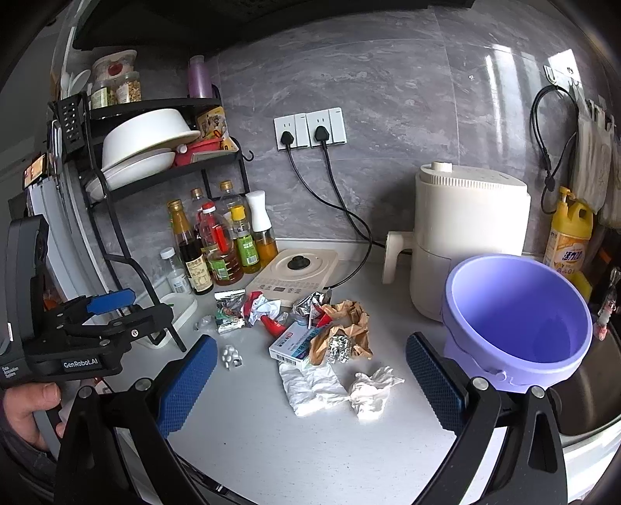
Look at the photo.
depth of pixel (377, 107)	42.6cm
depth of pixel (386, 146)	46.7cm
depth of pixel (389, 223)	55.8cm
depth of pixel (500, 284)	25.3cm
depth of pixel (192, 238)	53.2cm
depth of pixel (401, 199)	51.8cm
